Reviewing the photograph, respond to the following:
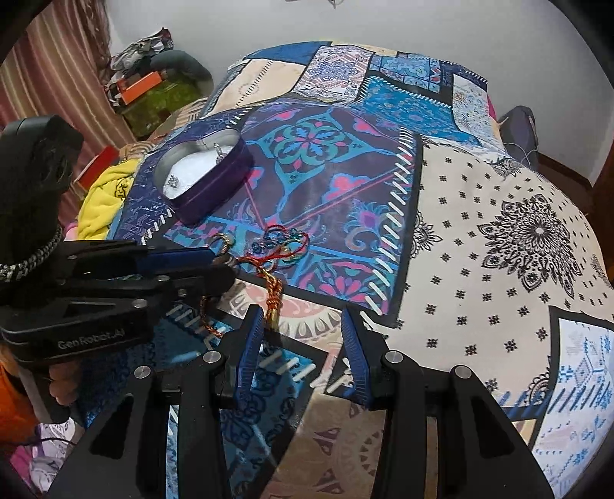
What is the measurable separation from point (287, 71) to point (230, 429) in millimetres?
711

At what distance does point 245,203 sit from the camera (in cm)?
19.7

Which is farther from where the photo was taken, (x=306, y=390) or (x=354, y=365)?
(x=306, y=390)

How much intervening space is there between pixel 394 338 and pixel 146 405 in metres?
0.128

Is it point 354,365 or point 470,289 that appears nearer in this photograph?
point 354,365

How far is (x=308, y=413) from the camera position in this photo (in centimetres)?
10.7

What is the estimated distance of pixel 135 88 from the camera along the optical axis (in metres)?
0.936

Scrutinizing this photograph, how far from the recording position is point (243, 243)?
0.585 ft

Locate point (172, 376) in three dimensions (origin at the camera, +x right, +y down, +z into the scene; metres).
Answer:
(-0.046, 0.044, 0.068)

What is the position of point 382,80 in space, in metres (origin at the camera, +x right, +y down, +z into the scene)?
(0.197, -0.413, 0.428)

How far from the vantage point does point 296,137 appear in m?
0.214

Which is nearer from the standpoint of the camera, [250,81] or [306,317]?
[306,317]

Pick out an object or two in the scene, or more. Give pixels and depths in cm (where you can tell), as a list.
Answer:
- purple heart-shaped tin (215, 192): 19.1 cm
- patchwork bedspread (480, 230): 14.6 cm
- gold ring (225, 242)
- red-gold braided bracelet (274, 292)
- yellow cloth (104, 200): 40.9 cm

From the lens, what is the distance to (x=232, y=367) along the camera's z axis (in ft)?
0.242

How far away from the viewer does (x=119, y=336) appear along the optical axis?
6.9 cm

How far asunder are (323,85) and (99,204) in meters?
0.599

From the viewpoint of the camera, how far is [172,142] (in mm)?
285

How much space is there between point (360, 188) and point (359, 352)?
135mm
